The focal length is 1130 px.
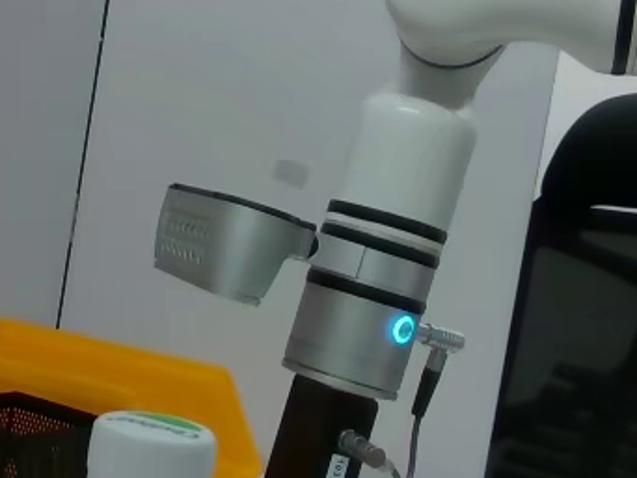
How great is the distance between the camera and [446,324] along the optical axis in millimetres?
945

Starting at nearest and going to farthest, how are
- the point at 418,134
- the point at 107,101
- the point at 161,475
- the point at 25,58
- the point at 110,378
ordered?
the point at 161,475, the point at 418,134, the point at 110,378, the point at 25,58, the point at 107,101

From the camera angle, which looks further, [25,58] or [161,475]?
[25,58]

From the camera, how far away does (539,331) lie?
184.9 cm

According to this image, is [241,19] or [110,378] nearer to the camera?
[110,378]

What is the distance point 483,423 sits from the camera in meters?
0.94

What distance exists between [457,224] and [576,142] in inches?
38.06

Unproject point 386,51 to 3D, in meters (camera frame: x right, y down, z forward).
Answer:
(0.056, -0.156, 0.951)

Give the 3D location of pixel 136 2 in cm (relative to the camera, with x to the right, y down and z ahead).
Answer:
(-16.1, -21.1, 100.3)

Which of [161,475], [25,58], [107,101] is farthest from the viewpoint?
[107,101]

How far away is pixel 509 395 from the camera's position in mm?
1845

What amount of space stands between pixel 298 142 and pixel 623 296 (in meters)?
0.98

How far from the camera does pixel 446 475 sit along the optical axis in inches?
37.16

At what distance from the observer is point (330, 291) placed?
513 mm

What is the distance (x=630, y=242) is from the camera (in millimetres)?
1803

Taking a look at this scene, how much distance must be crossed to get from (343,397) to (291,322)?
46.5cm

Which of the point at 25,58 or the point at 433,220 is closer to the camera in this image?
the point at 433,220

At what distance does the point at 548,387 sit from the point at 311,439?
1370 millimetres

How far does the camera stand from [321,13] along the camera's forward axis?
0.96 metres

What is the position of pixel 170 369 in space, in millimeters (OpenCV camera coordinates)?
(-96, 85, 734)

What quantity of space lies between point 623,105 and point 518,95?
0.95 metres

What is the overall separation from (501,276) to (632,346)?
905 mm

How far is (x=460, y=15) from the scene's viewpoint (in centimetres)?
50.4
